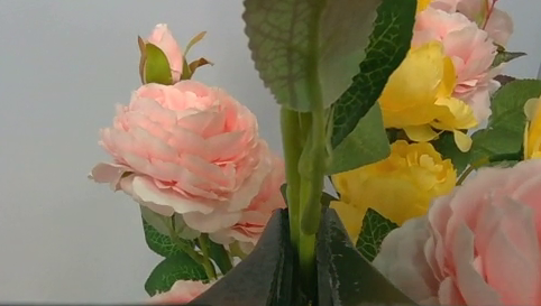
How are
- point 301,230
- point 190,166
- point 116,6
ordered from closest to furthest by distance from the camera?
point 301,230 < point 190,166 < point 116,6

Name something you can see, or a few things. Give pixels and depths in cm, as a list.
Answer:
- leafy green stem (308, 128): 9.8 cm

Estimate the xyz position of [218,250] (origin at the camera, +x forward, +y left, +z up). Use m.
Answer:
(0.229, 0.024, -0.046)

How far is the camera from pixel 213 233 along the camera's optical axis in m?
0.208

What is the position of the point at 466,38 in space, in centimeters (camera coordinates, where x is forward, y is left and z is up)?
(21.3, -8.8, 5.2)

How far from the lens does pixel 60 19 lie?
38.5cm

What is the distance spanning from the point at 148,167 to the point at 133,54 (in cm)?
23.5

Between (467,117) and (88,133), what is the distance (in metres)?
0.328

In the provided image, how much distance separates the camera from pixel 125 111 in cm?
20.3

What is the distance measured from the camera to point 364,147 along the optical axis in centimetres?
13.1

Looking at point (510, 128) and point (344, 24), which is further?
point (510, 128)

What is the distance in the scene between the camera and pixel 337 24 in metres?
0.081

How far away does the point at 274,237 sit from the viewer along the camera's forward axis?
116mm

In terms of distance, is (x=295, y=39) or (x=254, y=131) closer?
(x=295, y=39)

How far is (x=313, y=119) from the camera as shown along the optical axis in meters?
0.094

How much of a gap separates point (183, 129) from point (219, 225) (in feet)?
0.140

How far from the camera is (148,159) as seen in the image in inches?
7.56

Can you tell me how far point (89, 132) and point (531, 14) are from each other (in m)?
0.401
